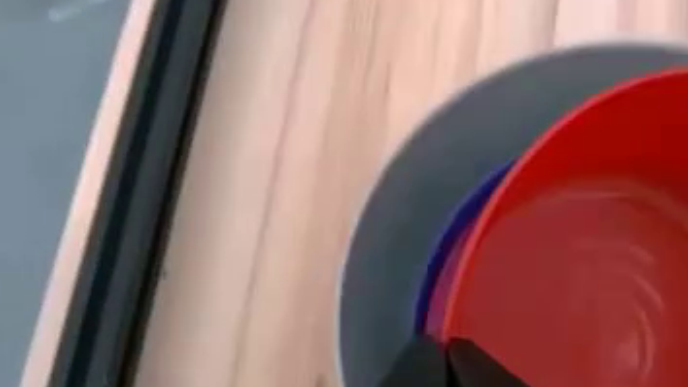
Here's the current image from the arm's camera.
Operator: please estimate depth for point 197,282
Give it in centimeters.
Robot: I'd say 23.9 cm.
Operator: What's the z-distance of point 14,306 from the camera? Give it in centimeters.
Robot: I'd estimate 93.9 cm.
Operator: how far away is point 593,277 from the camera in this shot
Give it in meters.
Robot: Around 0.148 m.
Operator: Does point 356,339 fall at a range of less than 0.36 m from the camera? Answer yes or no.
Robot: yes
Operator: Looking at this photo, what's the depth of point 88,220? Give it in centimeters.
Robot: Its depth is about 25.0 cm.
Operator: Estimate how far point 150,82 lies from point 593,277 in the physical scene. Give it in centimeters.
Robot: roughly 19.4 cm
